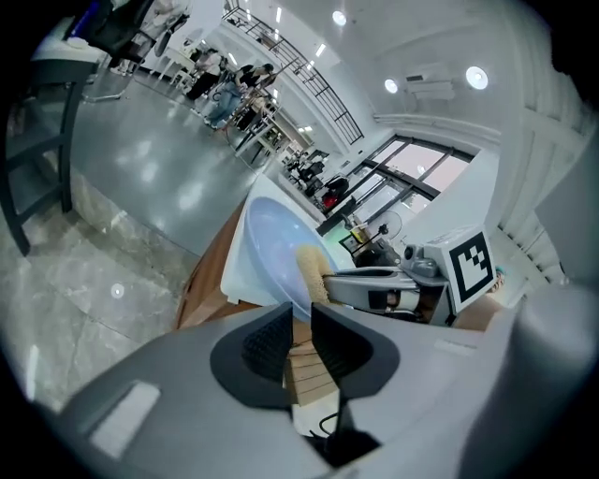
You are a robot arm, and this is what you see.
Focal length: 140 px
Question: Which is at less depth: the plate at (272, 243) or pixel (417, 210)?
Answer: The nearer one is the plate at (272, 243).

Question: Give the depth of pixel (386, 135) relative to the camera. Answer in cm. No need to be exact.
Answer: Its depth is about 410 cm.

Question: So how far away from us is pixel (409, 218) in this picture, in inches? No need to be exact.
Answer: I'd estimate 107 in.

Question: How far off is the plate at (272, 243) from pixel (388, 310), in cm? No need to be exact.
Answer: Best guess: 20 cm.

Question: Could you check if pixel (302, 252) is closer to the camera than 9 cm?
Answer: No.

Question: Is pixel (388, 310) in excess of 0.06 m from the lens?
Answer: Yes.

